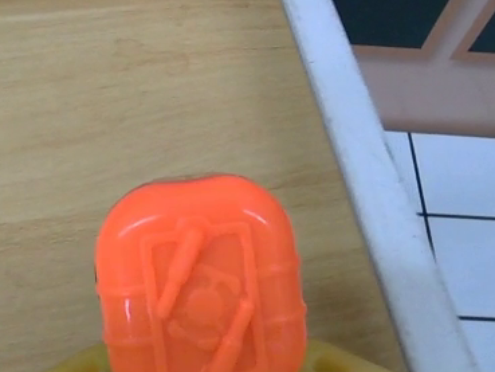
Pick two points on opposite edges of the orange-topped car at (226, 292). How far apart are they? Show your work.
Physical size: about 2.5 cm
Opposite edges: (102, 309), (299, 283)
Size in pixels = sqrt((299 - 102)^2 + (309 - 283)^2) = 199 px
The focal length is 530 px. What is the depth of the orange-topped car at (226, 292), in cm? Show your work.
Distance = focal length * physical size / size in pixels = 530 * 2.5 / 199 = 6.7 cm
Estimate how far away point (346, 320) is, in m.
0.120
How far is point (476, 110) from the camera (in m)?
0.540
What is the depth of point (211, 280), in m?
0.065
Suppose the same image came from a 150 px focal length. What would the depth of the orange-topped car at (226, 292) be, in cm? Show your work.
Distance = focal length * physical size / size in pixels = 150 * 2.5 / 199 = 1.9 cm
